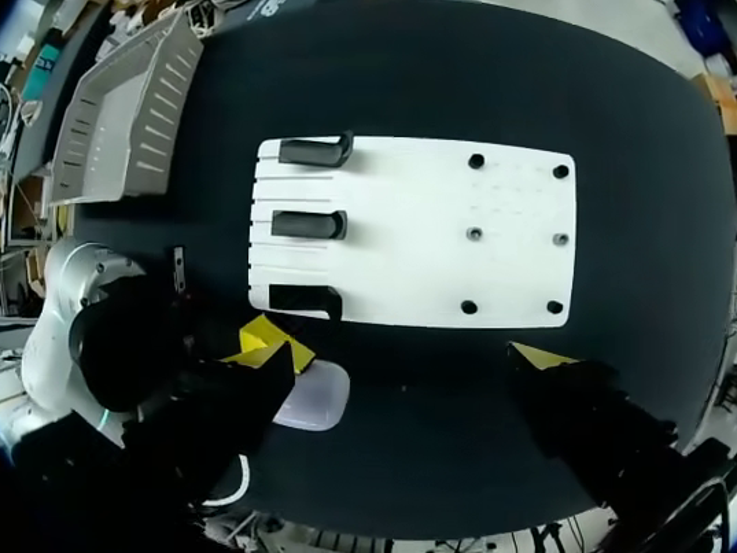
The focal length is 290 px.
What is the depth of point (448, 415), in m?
0.242
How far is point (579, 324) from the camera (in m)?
0.234
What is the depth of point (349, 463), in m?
0.248
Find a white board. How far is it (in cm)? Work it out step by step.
Location: (404, 266)
Edges: (408, 326), (417, 139)
Size in pixels = sqrt((417 - 408)**2 + (326 - 139)**2) = 187 px
True size ~ 15.9 cm
Depth = focal length * true size / size in pixels = 290 * 15.9 / 187 = 24.7 cm
